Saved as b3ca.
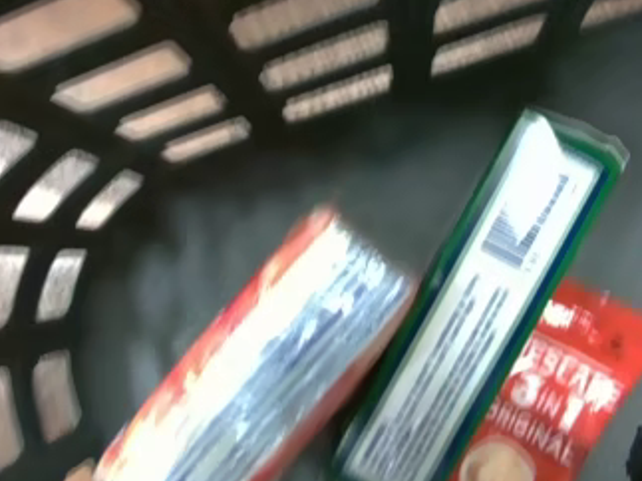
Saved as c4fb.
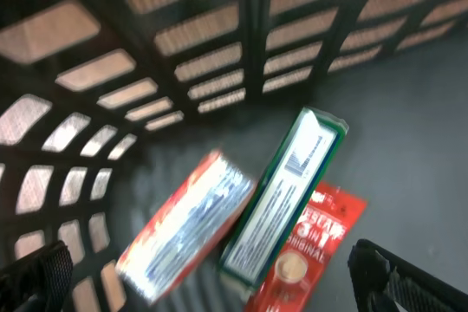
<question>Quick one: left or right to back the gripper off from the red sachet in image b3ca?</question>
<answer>left</answer>
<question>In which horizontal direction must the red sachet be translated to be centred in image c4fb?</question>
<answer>left</answer>
